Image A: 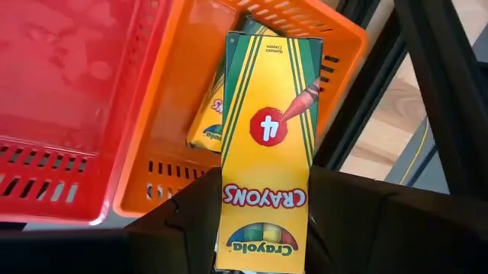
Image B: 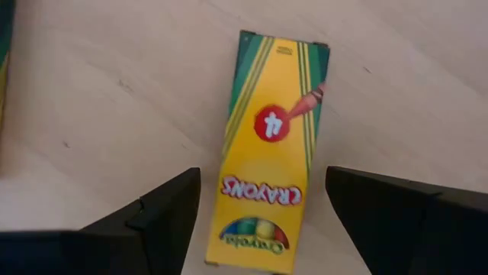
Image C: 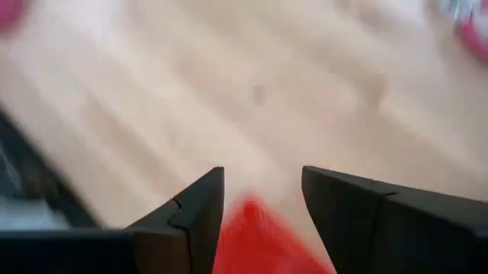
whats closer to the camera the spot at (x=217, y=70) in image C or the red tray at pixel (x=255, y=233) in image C When the spot at (x=217, y=70) in image C and the red tray at pixel (x=255, y=233) in image C are compared by distance to the camera, the closer is the red tray at pixel (x=255, y=233) in image C.
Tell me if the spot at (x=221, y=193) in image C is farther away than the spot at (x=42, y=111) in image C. No.
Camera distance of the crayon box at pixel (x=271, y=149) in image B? The crayon box at pixel (x=271, y=149) in image B sits 9.9 cm from the camera.
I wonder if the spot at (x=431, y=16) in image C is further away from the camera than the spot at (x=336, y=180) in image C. Yes.
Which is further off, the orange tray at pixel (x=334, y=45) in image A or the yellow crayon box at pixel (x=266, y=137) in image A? Ranking the orange tray at pixel (x=334, y=45) in image A and the yellow crayon box at pixel (x=266, y=137) in image A by depth, the farther comes out as the orange tray.
